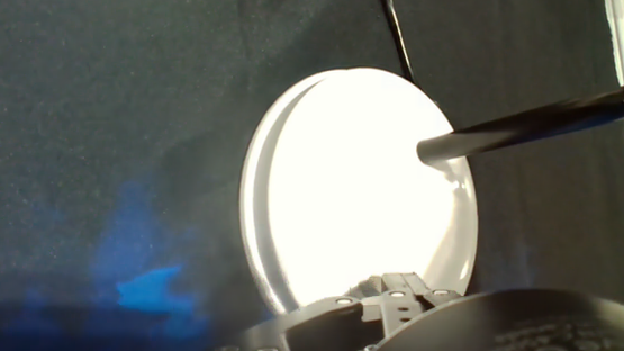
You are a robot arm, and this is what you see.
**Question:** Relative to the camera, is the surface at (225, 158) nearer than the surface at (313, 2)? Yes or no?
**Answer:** yes

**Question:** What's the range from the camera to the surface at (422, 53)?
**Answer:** Roughly 12.3 inches.

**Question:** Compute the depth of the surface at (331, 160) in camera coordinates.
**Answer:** 9.0 inches or so.

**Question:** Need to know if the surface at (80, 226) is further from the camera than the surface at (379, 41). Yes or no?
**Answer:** no

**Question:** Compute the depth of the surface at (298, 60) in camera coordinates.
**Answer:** Its depth is about 10.0 inches.

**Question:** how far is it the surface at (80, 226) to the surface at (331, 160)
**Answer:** Estimated: 4.1 inches.

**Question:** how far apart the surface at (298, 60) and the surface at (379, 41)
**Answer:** Roughly 2.5 inches in a straight line.

